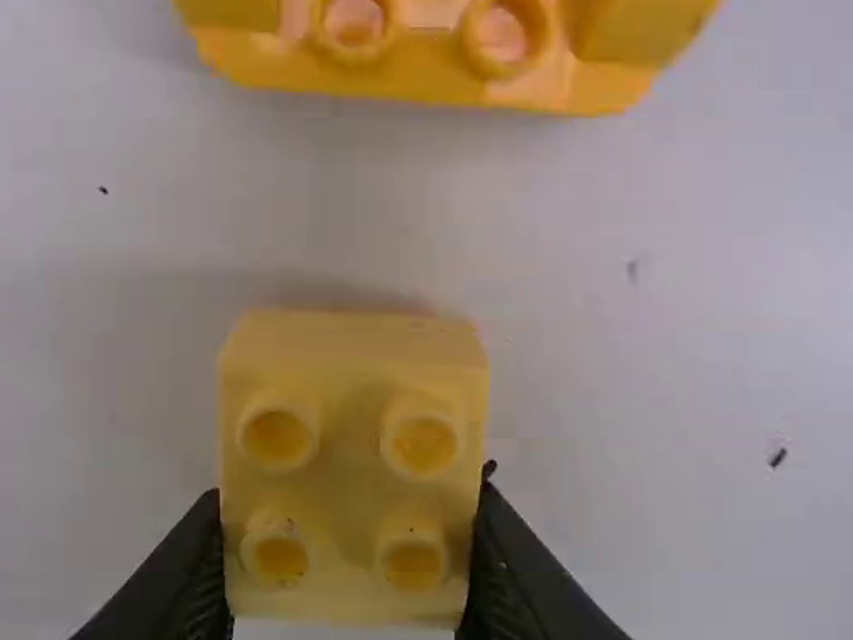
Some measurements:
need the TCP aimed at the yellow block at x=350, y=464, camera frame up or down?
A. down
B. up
B. up

